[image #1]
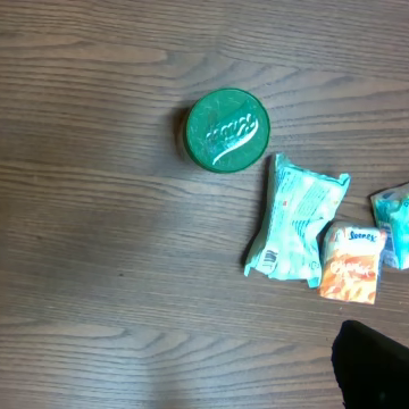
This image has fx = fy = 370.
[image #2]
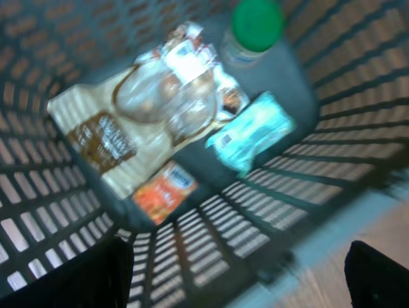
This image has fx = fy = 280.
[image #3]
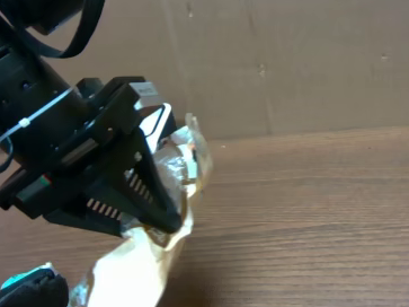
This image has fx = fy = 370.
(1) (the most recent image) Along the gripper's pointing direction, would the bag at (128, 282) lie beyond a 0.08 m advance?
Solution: yes
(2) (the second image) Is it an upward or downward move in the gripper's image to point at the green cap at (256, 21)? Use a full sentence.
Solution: In my own camera frame, to point at the green cap at (256, 21) I have to go up.
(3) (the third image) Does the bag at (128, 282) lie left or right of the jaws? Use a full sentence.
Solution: With the gripper as reference, the bag at (128, 282) sits to the left.
